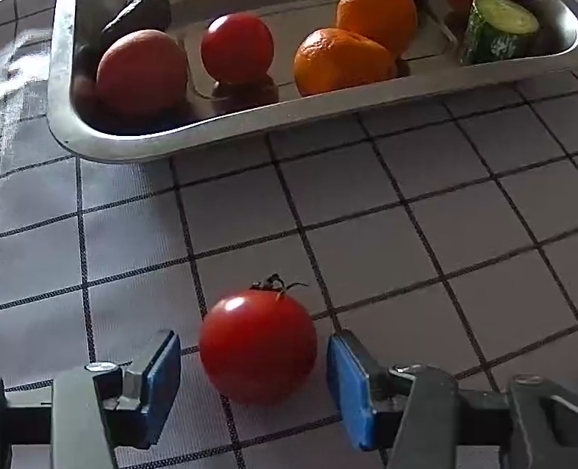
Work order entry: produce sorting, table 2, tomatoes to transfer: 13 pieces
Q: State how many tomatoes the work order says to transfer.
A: The work order says to transfer 13 pieces.
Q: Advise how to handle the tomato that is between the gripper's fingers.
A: Close the fingers gently around its sides so that the soft skin isn't bruised or split.
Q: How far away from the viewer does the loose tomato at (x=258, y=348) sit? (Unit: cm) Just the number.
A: 14.4
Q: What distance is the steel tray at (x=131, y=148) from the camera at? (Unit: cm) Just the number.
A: 18.1
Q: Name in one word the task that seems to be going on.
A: Grasping
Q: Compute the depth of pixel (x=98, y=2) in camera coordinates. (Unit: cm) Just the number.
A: 26.7
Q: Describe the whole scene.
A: A red tomato with a green stem sits on a light checked cloth, between the two fingers of a gripper at the bottom of the view. Behind it is a metal tray holding a few pieces of produce, including orange citrus fruits, another round red item and a cut piece of something green.
